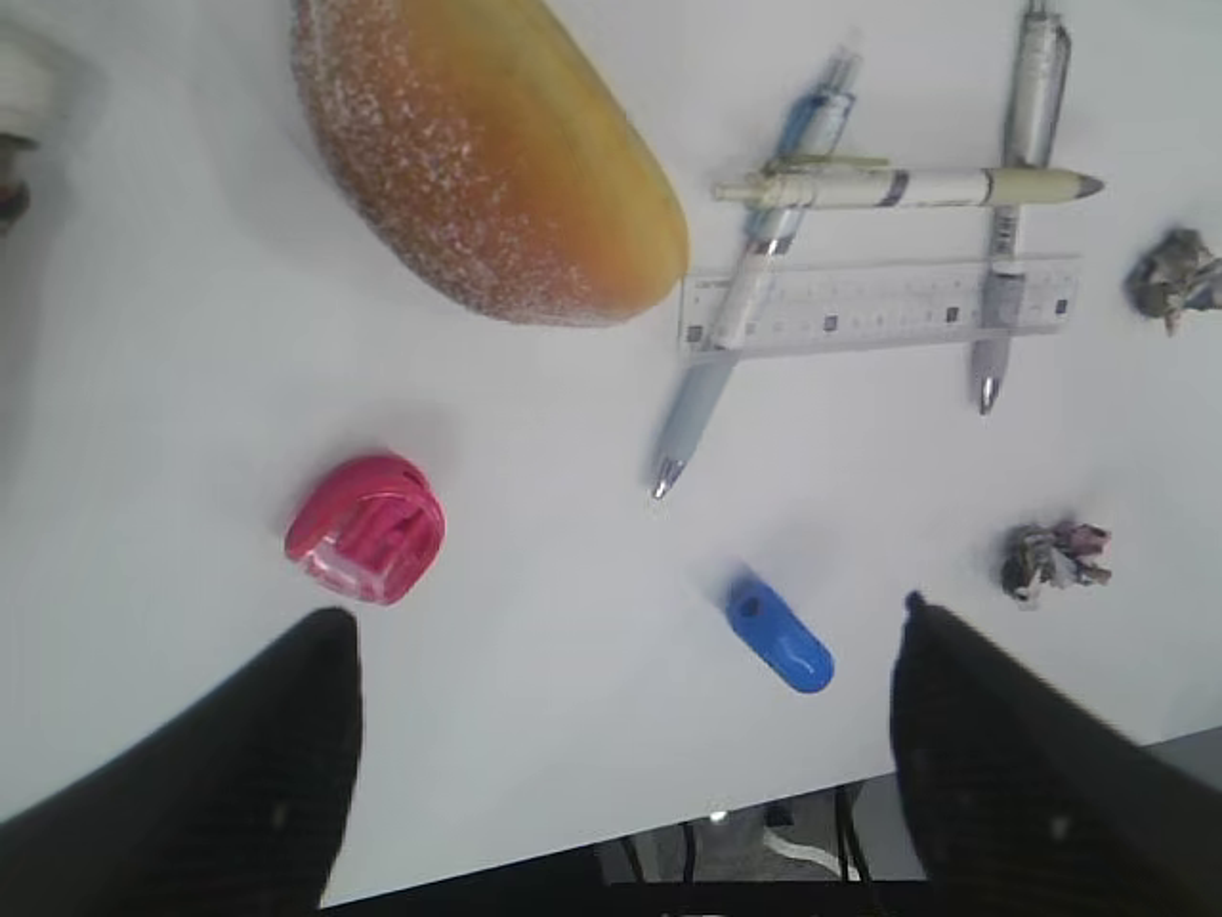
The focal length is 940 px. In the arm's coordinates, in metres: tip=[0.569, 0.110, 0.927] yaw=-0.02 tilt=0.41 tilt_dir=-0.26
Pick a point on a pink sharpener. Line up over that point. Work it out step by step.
Pink sharpener: pixel (367, 535)
Spot straight below the gripper: (390, 296)
Gap right in the picture ≈ -0.016 m
Gap up in the picture ≈ -0.062 m
Picture right, in the arm's axes = (cos(yaw), sin(yaw)) = (cos(-0.02), sin(-0.02)) = (1.000, -0.020)
Picture up, in the arm's axes = (-sin(yaw), cos(yaw)) = (0.020, 1.000)
Move = gap right × picture right + gap up × picture up = -0.016 × (1.000, -0.020) + (-0.062) × (0.020, 1.000) = (-0.017, -0.062) m
Target = tip + move = (0.569, 0.110) + (-0.017, -0.062) = (0.552, 0.048) m
Length of the move = √((-0.017)² + (-0.062)²) = 0.064 m
Already lined up (within 0.02 m)? 0.064 ≥ 0.02, so no
